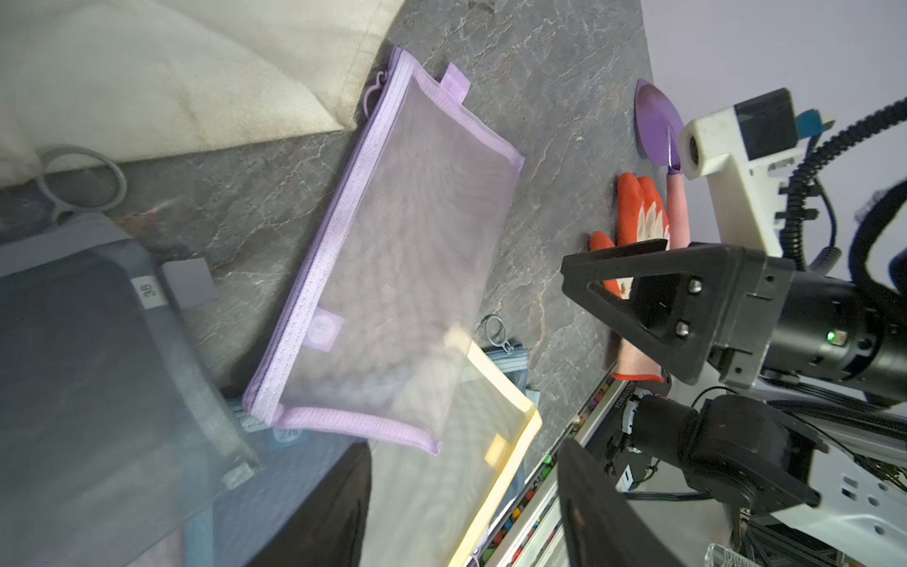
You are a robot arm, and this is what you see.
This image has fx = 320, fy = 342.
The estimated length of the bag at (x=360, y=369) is 216 mm.
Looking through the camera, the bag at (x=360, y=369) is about 198 mm away.
